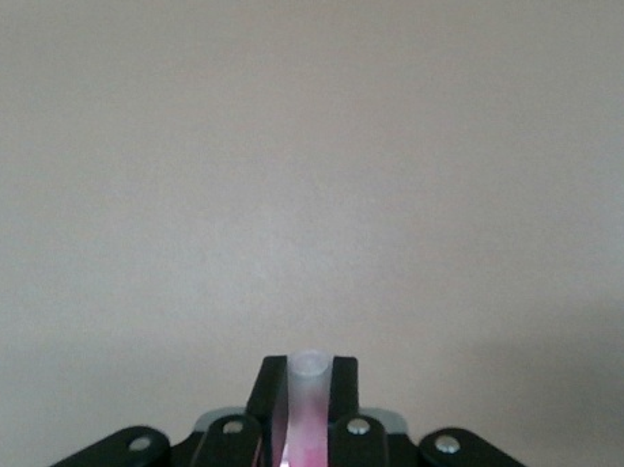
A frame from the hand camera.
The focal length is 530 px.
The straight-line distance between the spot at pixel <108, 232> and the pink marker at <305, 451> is 318 millimetres.
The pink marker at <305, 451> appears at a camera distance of 159 millimetres.
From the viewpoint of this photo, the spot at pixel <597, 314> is 328 millimetres away.
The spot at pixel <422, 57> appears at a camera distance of 373 millimetres.
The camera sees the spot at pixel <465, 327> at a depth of 349 millimetres.
